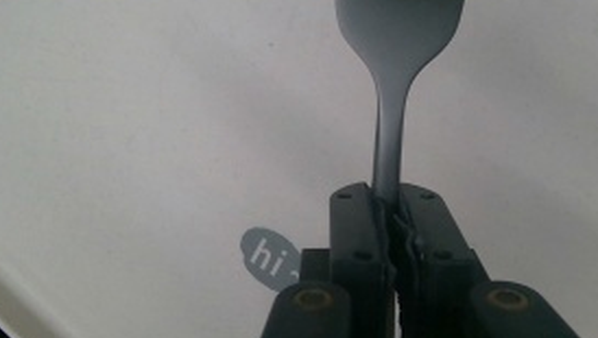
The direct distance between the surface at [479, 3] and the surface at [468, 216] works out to 0.07 meters.
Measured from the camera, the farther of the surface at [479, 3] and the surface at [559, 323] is the surface at [479, 3].
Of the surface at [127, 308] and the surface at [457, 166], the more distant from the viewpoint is the surface at [127, 308].
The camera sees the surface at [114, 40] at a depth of 0.19 meters.
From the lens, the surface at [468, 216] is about 0.16 meters away.
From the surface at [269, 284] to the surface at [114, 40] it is 0.11 meters.
